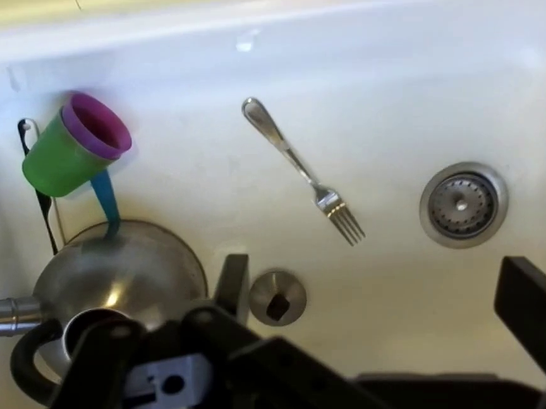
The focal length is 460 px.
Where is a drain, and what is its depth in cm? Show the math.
Location: (465, 197)
Endpoints: (420, 205), (507, 205)
Size in pixels = 507 − 420 = 87 px
Actual size ≈ 10.9 cm
Depth = focal length × actual size / size in pixels = 460 × 10.9 / 87 = 57.6 cm
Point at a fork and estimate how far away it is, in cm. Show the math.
Location: (333, 206)
Endpoints: (244, 101), (361, 239)
Size in pixels = √((361 − 244)² + (239 − 101)²) = 181 px
Actual size ≈ 22.1 cm
Depth = focal length × actual size / size in pixels = 460 × 22.1 / 181 = 56.2 cm
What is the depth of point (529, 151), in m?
0.56
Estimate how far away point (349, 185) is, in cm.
56.7
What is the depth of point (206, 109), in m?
0.54
